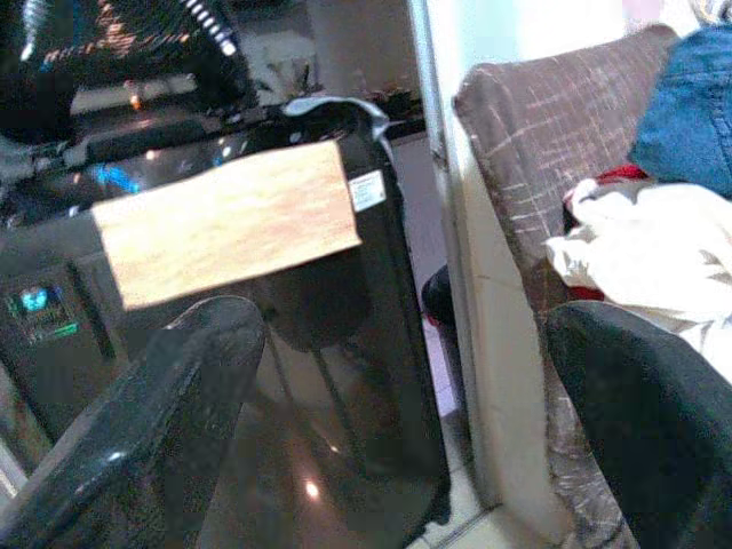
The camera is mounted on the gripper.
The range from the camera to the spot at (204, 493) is 7 cm.
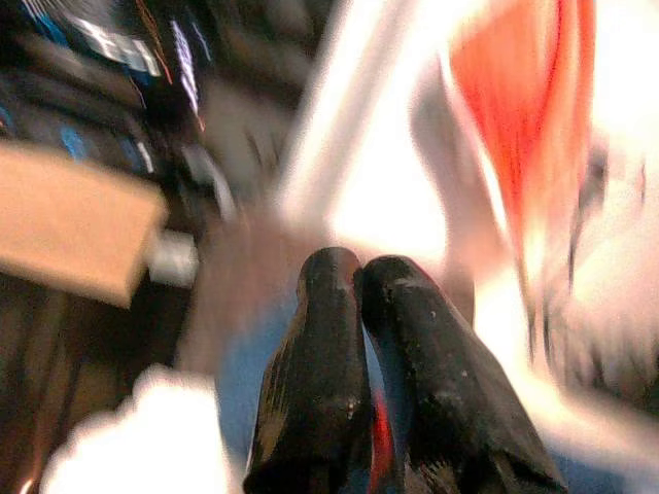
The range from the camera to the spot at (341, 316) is 7 cm.
